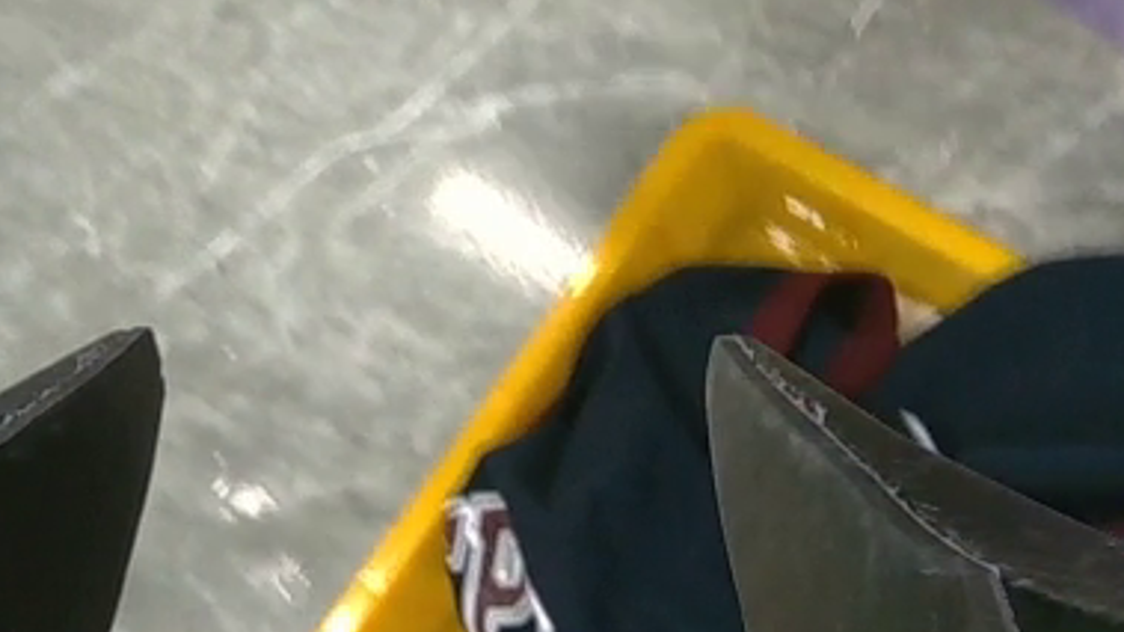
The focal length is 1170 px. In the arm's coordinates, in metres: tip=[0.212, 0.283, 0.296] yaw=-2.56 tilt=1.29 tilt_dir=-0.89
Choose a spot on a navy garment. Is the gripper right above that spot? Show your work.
Navy garment: pixel (1119, 387)
Going straight down, the gripper lands at: (696, 544)
Gap right in the picture ≈ 0.112 m
Gap up in the picture ≈ 0.036 m
Picture right, in the arm's axes = (cos(yaw), sin(yaw)) = (cos(-2.56), sin(-2.56)) = (-0.836, -0.549)
Picture up, in the arm's axes = (-sin(yaw), cos(yaw)) = (0.549, -0.836)
Move = gap right × picture right + gap up × picture up = 0.112 × (-0.836, -0.549) + 0.036 × (0.549, -0.836) = (-0.074, -0.092) m
Goal = tip + move = (0.212, 0.283) + (-0.074, -0.092) = (0.138, 0.191) m
Length of the move = √((-0.074)² + (-0.092)²) = 0.118 m
Lined up (within 0.02 m)? 0.118 ≥ 0.02, so no
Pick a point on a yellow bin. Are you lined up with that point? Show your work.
Yellow bin: pixel (736, 194)
Going straight down, the gripper lands at: (696, 544)
Gap right in the picture ≈ 0.014 m
Gap up in the picture ≈ 0.125 m
Picture right, in the arm's axes = (cos(yaw), sin(yaw)) = (cos(-2.56), sin(-2.56)) = (-0.836, -0.549)
Picture up, in the arm's axes = (-sin(yaw), cos(yaw)) = (0.549, -0.836)
Move = gap right × picture right + gap up × picture up = 0.014 × (-0.836, -0.549) + 0.125 × (0.549, -0.836) = (0.057, -0.112) m
Goal = tip + move = (0.212, 0.283) + (0.057, -0.112) = (0.269, 0.171) m
Length of the move = √(0.057² + (-0.112)²) = 0.126 m
Lined up (within 0.02 m)? 0.126 ≥ 0.02, so no
